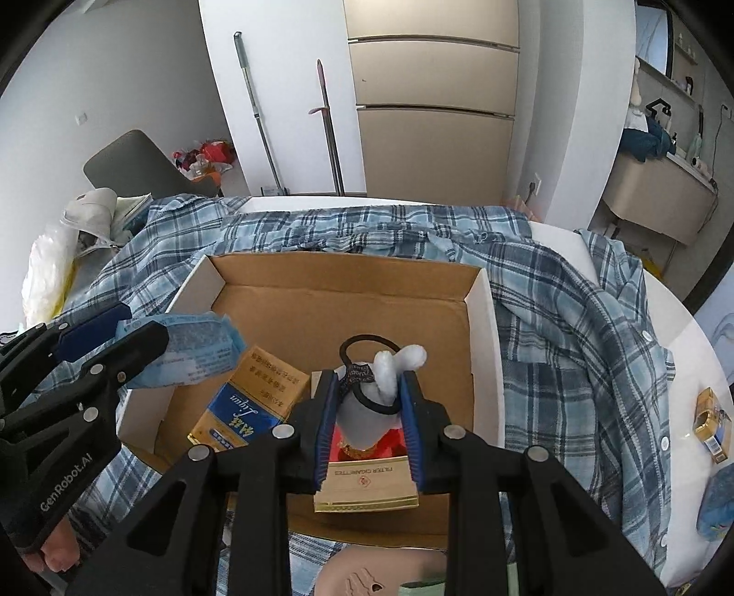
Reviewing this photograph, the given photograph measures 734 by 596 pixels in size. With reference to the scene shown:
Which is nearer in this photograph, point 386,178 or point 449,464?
point 449,464

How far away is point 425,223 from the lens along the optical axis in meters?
0.284

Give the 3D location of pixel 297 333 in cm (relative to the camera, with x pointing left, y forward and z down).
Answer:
(5.3, 21.6, 2.2)

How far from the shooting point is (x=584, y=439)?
0.136 meters

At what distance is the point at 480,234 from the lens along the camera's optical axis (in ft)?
0.866

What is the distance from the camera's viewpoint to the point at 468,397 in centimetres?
17.5

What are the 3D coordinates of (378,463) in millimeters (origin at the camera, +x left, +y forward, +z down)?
(-7, 134, 84)

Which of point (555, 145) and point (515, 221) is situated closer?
point (515, 221)

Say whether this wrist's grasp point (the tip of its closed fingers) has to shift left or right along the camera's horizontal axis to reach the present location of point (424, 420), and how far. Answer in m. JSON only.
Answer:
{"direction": "right", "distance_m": 0.018}

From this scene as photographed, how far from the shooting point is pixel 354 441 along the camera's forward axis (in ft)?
0.372

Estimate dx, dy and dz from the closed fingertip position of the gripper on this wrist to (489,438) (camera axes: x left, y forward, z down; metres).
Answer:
(-0.066, 0.002, 0.035)

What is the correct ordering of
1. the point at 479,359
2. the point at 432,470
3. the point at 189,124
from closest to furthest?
the point at 432,470 < the point at 479,359 < the point at 189,124

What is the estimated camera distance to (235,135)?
135.4cm

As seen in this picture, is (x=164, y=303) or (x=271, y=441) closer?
(x=271, y=441)

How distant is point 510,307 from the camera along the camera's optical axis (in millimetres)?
214

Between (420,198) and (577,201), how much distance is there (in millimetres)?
691

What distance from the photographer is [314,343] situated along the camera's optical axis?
210 millimetres

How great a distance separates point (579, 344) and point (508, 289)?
0.261ft

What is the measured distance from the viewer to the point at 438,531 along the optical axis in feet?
0.402

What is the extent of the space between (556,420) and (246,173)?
1946 mm

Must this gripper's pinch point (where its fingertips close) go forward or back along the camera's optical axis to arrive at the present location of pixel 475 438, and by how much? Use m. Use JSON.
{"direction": "back", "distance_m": 0.056}

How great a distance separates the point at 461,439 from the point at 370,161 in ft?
3.347

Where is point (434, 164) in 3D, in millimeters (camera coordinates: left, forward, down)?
(-239, 878, -495)

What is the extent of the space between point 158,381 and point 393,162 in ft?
3.231

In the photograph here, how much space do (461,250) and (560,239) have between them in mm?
150

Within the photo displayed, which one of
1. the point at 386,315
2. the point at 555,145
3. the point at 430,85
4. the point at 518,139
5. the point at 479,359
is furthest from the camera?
the point at 518,139

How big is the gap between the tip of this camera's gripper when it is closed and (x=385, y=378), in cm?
2.0
